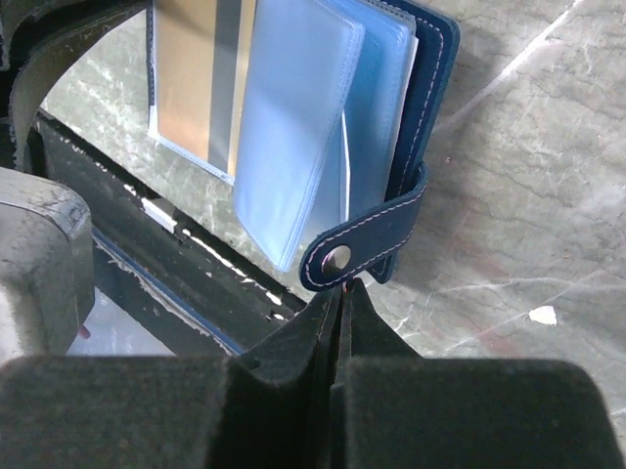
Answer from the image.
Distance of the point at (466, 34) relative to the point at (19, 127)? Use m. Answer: It comes to 0.133 m.
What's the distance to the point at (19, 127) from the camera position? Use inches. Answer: Maybe 4.9 in.
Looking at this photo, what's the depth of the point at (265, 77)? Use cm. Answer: About 15.9 cm from the camera.
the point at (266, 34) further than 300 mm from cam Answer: No.
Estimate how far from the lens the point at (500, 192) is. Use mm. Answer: Its depth is about 143 mm.
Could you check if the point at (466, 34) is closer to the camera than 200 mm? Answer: Yes.
